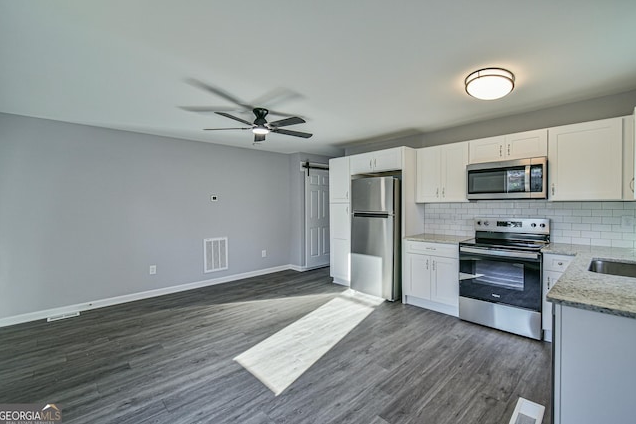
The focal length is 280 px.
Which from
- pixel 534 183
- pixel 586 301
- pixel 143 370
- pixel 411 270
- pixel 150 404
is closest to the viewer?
pixel 586 301

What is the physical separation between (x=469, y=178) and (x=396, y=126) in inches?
48.3

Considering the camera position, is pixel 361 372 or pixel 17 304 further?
pixel 17 304

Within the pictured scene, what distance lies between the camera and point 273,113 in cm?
338

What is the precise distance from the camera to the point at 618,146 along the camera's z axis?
2623 mm

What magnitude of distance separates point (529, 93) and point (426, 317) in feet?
8.82

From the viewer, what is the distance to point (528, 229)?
3307mm

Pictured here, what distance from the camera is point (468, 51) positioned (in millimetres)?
2082

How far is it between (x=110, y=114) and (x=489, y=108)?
4497mm

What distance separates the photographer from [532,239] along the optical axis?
3264 millimetres

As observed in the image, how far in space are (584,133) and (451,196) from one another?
140 centimetres

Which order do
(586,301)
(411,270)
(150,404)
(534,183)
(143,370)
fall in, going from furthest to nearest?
(411,270), (534,183), (143,370), (150,404), (586,301)

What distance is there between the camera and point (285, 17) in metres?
1.70

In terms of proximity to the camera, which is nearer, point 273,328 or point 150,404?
point 150,404

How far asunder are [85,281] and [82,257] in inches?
12.9

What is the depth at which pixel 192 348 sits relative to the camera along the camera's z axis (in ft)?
9.09

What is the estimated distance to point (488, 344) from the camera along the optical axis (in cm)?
280

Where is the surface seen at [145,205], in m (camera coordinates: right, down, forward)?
(-2.62, -0.10, 4.29)

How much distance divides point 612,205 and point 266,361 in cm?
374

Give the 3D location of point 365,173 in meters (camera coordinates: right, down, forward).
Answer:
(0.77, -0.63, 4.58)

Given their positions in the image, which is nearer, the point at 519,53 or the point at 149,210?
the point at 519,53

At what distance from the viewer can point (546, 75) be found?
2461 millimetres

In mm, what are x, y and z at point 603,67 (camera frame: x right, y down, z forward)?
(2362, -1196, 2336)
